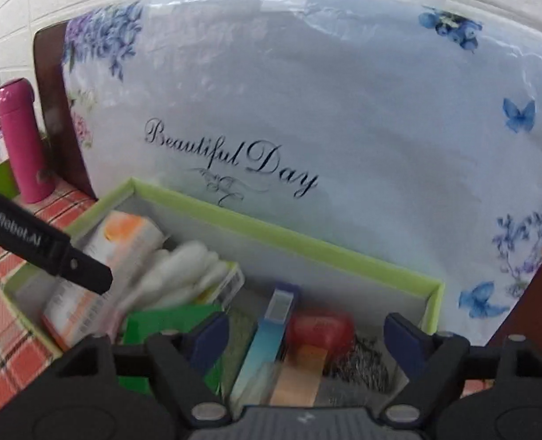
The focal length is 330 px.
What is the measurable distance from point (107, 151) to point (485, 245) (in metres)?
0.368

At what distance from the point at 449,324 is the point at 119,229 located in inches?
10.63

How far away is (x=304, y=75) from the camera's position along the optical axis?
0.585ft

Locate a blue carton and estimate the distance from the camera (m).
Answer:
[271,327], 0.225 m

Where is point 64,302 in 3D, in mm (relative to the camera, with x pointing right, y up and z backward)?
(-156, -58, -206)

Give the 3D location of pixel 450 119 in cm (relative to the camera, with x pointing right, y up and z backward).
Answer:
(9.0, 5.3, -14.6)

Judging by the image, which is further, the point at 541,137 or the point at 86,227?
the point at 86,227

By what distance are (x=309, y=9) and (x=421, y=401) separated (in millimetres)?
184

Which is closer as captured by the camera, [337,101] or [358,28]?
[358,28]

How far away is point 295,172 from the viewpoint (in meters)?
0.217

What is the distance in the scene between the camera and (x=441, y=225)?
0.583 feet

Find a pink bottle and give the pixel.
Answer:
[22,140]

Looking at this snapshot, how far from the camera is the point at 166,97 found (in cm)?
24.6

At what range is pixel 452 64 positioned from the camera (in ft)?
0.429

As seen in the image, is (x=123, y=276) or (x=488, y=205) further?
(x=123, y=276)

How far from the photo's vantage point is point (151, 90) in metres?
0.250

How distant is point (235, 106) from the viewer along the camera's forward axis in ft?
0.706

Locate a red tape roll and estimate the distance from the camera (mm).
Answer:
(322, 329), 222 mm

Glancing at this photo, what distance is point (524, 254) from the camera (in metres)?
0.153

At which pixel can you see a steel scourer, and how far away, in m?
(362,362), 0.206 m
